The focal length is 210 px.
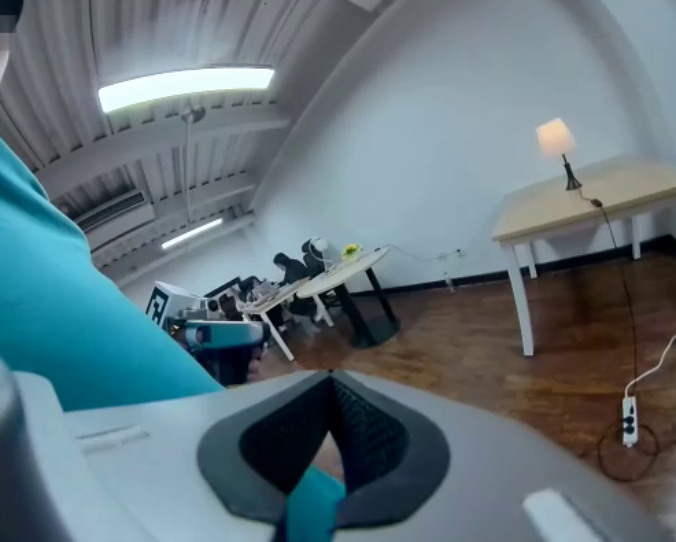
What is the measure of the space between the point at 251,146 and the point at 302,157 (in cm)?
132.8

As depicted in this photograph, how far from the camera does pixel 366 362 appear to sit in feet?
5.917

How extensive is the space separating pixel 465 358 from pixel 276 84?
417.4 cm

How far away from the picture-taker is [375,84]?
74.52 inches

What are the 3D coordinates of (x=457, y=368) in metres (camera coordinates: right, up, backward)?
(0.837, -0.686, -1.265)

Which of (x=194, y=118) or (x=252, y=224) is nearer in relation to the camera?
(x=194, y=118)

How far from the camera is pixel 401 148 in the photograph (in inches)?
80.97

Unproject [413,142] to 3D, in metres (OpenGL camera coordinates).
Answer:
(0.814, 1.382, -1.936)

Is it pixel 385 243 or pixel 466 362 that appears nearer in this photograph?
pixel 466 362

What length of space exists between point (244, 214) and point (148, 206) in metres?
2.562

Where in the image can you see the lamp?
(557, 137)

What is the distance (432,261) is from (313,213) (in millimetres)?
2139

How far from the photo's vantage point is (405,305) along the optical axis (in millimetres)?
2466

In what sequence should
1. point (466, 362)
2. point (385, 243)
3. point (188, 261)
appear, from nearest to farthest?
1. point (466, 362)
2. point (385, 243)
3. point (188, 261)

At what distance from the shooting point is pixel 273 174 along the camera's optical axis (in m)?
3.964

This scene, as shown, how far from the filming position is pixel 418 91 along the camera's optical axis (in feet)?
5.381

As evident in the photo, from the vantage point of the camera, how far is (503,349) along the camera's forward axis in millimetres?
1162

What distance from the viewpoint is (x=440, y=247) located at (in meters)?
2.199
